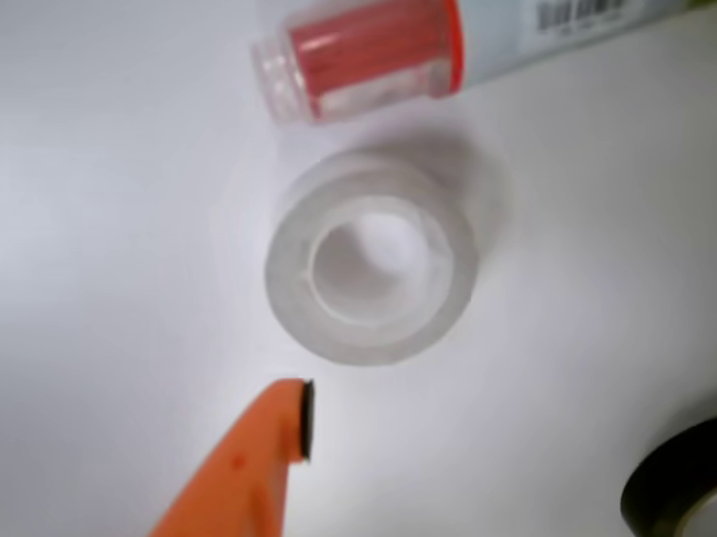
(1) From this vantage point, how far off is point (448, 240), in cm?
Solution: 10.0 centimetres
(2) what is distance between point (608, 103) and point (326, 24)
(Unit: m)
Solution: 0.067 metres
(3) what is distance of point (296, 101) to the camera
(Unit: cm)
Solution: 8.4 centimetres
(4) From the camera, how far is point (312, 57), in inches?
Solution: 3.1 inches
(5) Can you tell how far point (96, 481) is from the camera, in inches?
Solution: 5.4 inches
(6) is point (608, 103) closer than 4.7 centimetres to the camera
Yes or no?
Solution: no
